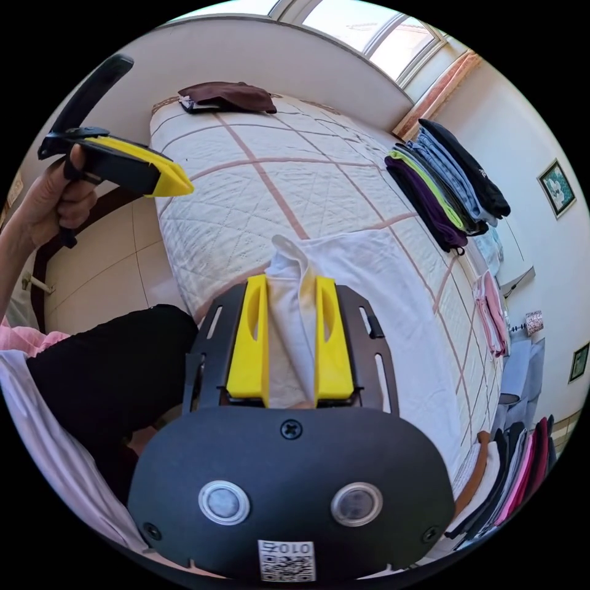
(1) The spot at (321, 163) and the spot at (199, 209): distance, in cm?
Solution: 28.3 cm
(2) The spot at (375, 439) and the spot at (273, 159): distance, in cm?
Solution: 38.0 cm
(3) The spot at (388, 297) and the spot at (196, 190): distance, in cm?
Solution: 32.2 cm
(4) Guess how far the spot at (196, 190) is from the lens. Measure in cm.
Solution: 20.0 cm
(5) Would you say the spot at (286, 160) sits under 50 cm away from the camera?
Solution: yes
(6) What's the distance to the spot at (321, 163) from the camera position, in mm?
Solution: 307 mm
